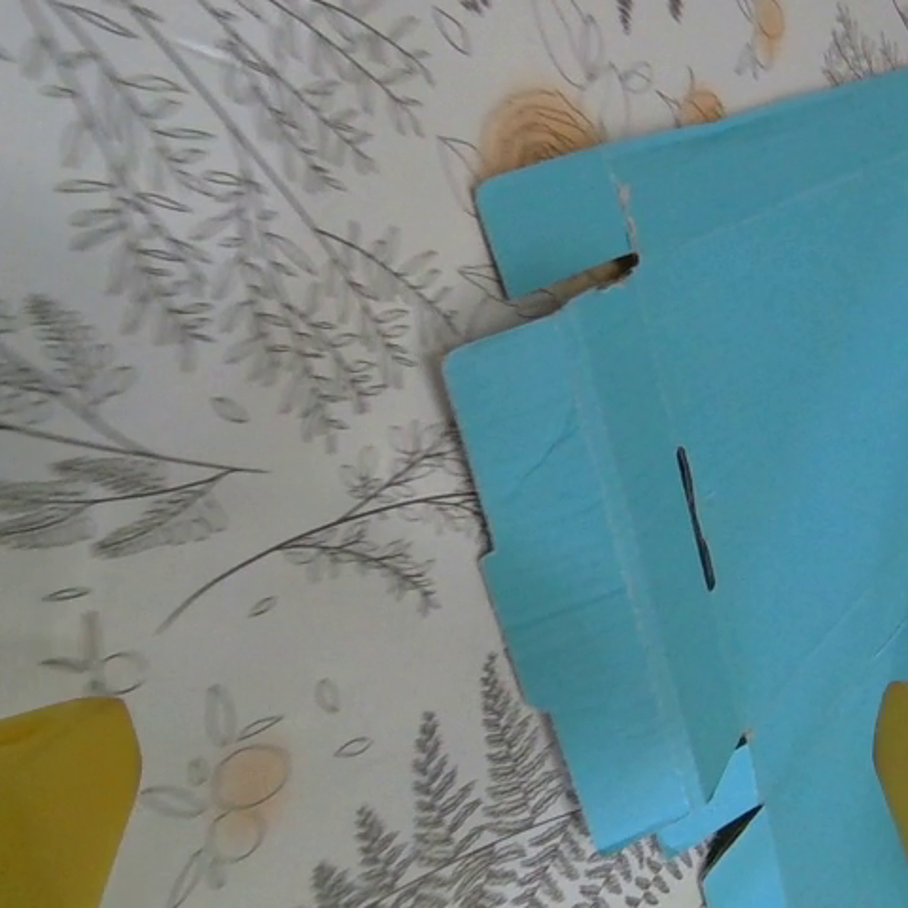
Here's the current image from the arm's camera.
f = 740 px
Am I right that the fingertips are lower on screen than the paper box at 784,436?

Yes

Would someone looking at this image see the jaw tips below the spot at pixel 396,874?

No

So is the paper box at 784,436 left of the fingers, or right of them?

Right

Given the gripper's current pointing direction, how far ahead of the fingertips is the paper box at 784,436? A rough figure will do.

122 mm

